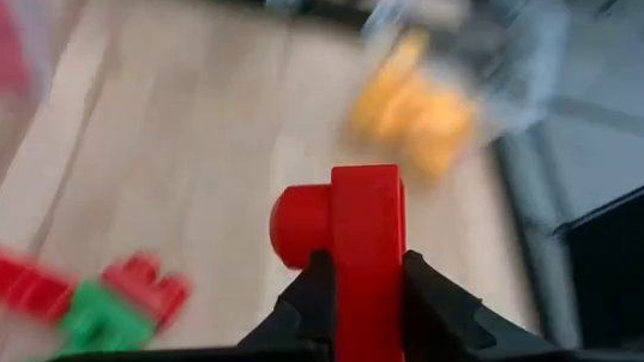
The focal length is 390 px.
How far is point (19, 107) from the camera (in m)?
0.369
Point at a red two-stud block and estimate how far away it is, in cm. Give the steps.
Location: (158, 295)
Edges: (123, 262), (179, 310)
Apparent size = √((179 - 123)² + (310 - 262)²) = 74 px
Actual size ≈ 5.9 cm
Distance from the camera = focal length · actual size / apparent size = 390 · 5.9 / 74 = 31.1 cm
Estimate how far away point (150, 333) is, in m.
0.297
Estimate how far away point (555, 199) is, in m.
1.826
